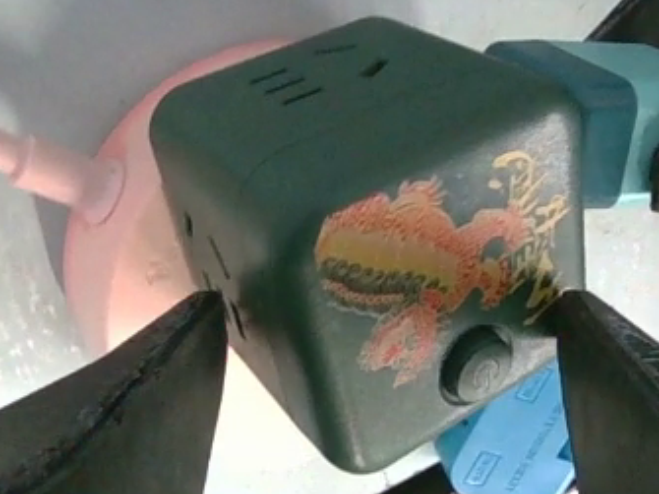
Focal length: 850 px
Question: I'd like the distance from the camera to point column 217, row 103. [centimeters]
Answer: ~14.3 cm

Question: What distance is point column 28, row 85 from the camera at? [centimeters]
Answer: ~17.4 cm

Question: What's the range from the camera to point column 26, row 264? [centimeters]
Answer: ~19.5 cm

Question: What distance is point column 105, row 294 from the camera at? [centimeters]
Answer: ~19.0 cm

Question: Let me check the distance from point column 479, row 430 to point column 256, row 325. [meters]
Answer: ~0.180 m

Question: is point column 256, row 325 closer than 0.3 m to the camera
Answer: yep

